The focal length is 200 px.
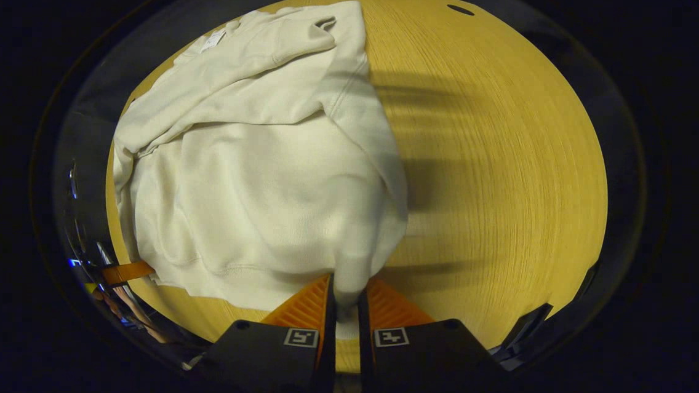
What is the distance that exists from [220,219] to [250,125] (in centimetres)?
9.2

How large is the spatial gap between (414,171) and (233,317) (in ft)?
0.832

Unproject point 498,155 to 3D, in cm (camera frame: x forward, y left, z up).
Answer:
(12.6, -12.4, 3.8)

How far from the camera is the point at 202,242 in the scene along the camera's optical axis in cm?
13.0

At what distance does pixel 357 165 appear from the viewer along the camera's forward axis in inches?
5.08

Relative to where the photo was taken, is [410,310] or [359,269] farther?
[359,269]

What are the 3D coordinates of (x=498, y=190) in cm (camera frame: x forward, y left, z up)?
(12.6, -12.1, 0.5)

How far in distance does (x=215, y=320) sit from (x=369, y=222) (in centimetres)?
24.9

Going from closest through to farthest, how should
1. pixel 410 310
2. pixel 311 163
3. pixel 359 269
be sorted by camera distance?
pixel 410 310, pixel 359 269, pixel 311 163

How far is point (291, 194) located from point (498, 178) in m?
0.162

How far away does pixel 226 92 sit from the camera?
135mm

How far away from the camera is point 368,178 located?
0.125 metres

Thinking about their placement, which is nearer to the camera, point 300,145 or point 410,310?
point 410,310

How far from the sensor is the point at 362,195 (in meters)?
0.122

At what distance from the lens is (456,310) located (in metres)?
0.129

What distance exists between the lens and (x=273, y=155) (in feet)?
0.450

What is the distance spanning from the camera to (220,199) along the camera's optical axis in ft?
0.448

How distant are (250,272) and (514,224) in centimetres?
22.7

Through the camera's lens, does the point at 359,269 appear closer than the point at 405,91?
Yes

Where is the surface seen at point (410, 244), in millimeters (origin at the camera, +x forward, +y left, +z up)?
(134, -44, -40)

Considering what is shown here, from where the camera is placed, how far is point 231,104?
0.134 meters

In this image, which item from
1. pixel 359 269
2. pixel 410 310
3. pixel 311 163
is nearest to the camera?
pixel 410 310

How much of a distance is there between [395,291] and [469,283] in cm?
7.7
